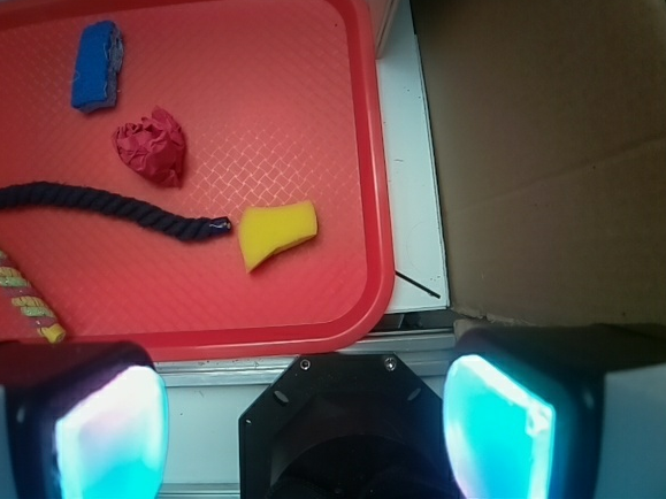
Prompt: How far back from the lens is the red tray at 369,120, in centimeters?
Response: 28.8 centimeters.

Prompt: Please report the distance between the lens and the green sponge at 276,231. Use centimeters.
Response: 27.1 centimeters.

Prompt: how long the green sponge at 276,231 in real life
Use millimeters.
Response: 61 millimeters.

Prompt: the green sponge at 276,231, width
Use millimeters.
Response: 35 millimeters.

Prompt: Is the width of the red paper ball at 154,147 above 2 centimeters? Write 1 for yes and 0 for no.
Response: 1

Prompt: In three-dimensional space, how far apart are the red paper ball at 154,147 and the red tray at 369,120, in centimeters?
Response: 15.9 centimeters.

